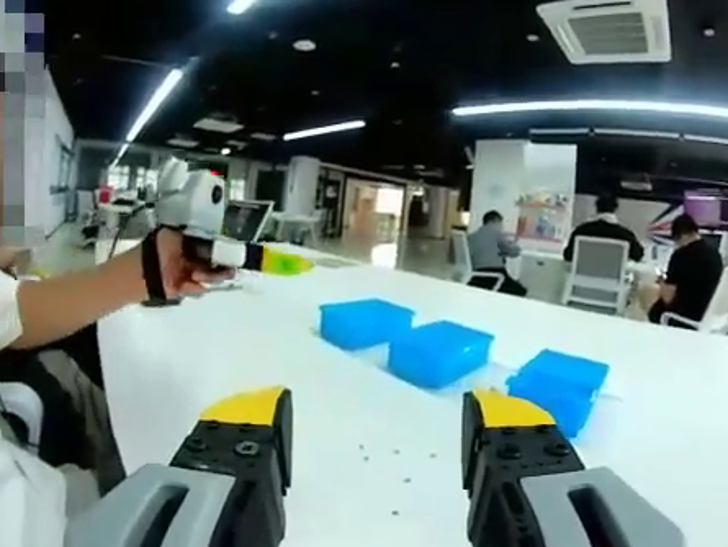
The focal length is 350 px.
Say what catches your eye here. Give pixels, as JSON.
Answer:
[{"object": "white table", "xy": [696, 441]}]

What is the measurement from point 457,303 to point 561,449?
0.984 m

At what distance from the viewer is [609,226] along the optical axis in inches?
83.77

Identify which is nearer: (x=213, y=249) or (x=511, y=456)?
(x=511, y=456)

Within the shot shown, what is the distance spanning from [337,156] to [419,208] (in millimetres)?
1456

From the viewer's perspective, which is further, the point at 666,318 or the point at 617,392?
the point at 666,318

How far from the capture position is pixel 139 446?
27.0cm

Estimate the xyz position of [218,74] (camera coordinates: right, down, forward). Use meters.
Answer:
(-1.926, -2.502, 3.645)

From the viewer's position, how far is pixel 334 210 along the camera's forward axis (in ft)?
16.144

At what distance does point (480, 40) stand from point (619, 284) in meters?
2.347

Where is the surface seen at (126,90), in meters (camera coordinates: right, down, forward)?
(-3.803, -2.708, 3.928)

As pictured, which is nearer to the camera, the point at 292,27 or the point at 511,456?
the point at 511,456

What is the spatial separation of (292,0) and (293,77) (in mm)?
1606

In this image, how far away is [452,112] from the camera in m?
4.149

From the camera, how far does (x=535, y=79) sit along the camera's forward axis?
2862 mm

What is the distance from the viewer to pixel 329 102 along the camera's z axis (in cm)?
446.8

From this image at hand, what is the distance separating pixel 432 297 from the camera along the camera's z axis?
3.557 feet

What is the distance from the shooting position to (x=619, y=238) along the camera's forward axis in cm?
205.3
